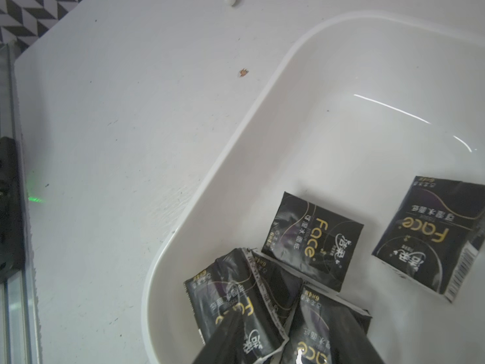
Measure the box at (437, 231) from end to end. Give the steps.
Physical size ≈ 6.4 cm
Edges: (411, 278), (465, 182)
Size in pixels = sqrt((465 - 411)^2 + (278 - 182)^2) = 110 px
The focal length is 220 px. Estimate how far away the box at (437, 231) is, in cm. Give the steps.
Distance = focal length * physical size / size in pixels = 220 * 6.4 / 110 = 12.8 cm
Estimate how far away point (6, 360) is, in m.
0.244
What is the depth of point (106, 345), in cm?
21.1
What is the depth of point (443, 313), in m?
0.147
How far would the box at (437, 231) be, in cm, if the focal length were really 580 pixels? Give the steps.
Distance = focal length * physical size / size in pixels = 580 * 6.4 / 110 = 33.7 cm
